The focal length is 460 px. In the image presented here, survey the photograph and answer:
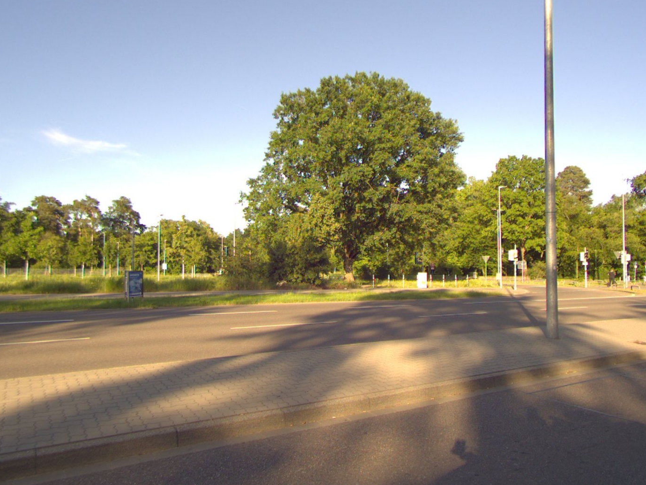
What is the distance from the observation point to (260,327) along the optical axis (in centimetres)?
985

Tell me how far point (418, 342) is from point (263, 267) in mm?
22648

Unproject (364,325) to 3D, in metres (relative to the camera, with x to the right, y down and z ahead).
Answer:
(0.90, 1.78, 10.31)

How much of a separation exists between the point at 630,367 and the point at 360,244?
130 ft

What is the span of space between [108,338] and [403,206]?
121 feet

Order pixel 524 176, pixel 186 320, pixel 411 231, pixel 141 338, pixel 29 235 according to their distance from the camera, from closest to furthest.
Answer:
pixel 141 338, pixel 186 320, pixel 29 235, pixel 411 231, pixel 524 176

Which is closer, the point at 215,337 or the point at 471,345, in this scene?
the point at 471,345

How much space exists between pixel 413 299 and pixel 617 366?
12.0 metres

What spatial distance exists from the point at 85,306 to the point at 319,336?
9301 mm

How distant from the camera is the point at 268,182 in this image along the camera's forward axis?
45.5m

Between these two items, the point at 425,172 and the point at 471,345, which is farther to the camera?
the point at 425,172

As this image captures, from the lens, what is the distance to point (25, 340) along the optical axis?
769 cm

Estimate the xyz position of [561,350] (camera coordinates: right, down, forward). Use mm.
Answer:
(3636, 1590, 7245)

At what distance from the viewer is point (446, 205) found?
43.6 m

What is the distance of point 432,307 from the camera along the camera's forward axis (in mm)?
14969

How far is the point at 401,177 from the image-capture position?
4873 cm

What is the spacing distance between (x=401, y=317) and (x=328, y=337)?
3.98 metres

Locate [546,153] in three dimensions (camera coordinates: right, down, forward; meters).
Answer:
(4.19, -1.60, 9.07)

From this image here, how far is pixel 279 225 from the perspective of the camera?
134 feet

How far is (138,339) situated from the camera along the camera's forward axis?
8210 mm

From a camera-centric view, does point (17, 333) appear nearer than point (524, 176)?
Yes

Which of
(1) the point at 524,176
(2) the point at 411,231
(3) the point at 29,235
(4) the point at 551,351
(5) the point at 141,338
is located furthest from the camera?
(1) the point at 524,176

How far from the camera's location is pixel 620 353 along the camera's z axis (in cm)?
768
